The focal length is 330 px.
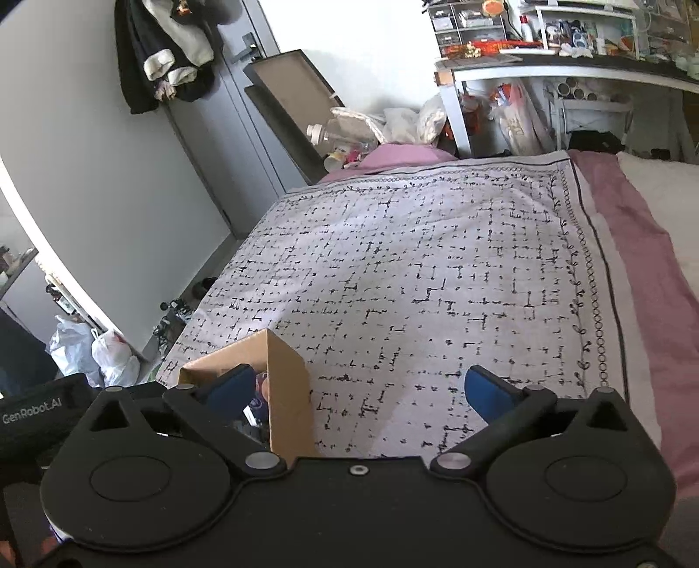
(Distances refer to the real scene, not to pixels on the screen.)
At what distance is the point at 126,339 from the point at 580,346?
1.60m

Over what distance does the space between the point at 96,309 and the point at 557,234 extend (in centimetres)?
162.0

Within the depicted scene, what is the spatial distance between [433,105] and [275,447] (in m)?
0.94

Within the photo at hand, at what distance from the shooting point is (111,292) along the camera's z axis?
1138mm

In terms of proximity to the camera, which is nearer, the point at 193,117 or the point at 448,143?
the point at 448,143

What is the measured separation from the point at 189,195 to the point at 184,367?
1464mm

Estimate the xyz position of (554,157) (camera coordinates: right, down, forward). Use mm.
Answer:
(418, -281, 566)

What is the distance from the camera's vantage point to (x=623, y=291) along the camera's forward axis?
325 millimetres

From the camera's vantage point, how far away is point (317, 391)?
0.39 m

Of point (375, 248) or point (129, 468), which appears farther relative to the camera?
point (375, 248)

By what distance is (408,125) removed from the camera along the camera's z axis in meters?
0.88

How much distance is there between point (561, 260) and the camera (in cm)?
39.4

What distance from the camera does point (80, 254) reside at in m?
0.99

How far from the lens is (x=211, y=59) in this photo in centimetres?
101.0

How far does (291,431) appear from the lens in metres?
0.29

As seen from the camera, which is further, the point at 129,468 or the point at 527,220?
the point at 527,220

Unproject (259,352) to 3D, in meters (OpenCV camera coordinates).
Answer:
(-0.121, 0.078, 0.380)
